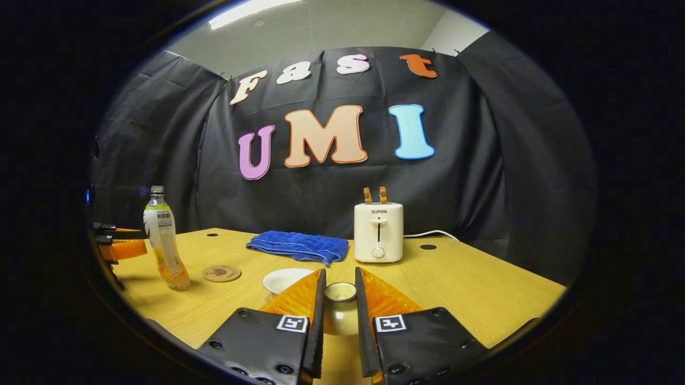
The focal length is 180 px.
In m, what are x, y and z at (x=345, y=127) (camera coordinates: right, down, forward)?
(0.020, -0.362, 0.745)

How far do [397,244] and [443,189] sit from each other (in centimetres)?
43.5

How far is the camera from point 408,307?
7.2 cm

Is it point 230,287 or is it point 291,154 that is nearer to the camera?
point 230,287

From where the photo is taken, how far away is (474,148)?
0.635 metres

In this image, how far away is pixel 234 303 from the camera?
0.618ft

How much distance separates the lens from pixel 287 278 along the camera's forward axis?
23.7 cm

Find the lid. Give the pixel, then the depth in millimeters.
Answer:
[340, 307], 96 millimeters

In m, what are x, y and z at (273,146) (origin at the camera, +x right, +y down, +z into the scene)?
(-0.359, -0.294, 0.815)

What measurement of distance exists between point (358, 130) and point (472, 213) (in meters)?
0.712

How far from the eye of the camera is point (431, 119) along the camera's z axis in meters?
0.685

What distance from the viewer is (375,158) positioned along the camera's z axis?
744 millimetres

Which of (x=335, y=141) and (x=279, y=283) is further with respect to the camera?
(x=335, y=141)

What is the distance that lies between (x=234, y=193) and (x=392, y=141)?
917 mm

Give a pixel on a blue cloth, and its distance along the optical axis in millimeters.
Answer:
(297, 246), 491 millimeters

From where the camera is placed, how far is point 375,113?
736 mm

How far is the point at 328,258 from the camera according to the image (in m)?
0.439

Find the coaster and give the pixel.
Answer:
[221, 273]

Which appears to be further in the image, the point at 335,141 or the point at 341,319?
the point at 335,141

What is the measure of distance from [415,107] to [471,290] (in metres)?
0.867
